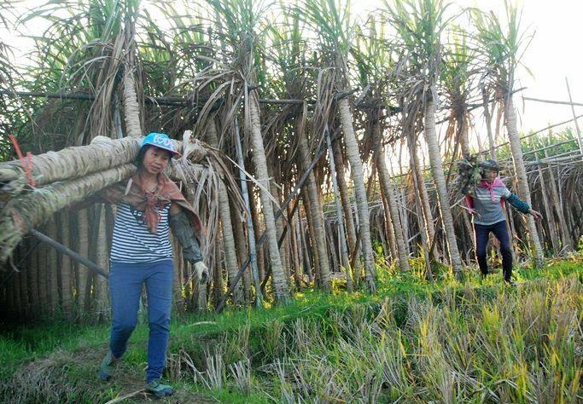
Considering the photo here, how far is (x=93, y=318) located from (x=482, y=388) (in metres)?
4.00

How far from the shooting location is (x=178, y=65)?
19.9 ft

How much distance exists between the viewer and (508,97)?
6.71m

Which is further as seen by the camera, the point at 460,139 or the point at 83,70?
the point at 460,139

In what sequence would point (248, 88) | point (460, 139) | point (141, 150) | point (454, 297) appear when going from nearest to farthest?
point (141, 150) → point (454, 297) → point (248, 88) → point (460, 139)

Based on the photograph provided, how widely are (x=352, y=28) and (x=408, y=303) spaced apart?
10.3ft

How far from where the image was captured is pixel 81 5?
5195mm

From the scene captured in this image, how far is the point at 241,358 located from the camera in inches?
167

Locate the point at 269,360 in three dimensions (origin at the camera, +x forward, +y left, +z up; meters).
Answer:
(4.38, 0.18, -1.27)

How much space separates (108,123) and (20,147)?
142 cm

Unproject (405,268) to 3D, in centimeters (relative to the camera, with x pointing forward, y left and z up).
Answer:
(679, -141, -81)

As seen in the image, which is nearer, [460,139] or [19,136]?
[19,136]

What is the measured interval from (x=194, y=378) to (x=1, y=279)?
359cm

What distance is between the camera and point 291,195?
593 centimetres

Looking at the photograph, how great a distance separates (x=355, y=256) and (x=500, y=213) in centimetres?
173

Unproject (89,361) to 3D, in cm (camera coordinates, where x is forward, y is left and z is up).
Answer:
(389, 143, -113)

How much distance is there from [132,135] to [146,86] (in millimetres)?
902

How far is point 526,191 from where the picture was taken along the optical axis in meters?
6.62

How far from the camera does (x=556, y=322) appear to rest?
134 inches

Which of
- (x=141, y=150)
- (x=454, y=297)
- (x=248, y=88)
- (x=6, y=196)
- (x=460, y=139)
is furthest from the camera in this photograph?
(x=460, y=139)

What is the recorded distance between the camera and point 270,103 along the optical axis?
6.53 m

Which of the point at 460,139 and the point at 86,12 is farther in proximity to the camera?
the point at 460,139

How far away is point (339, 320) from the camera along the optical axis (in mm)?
4535
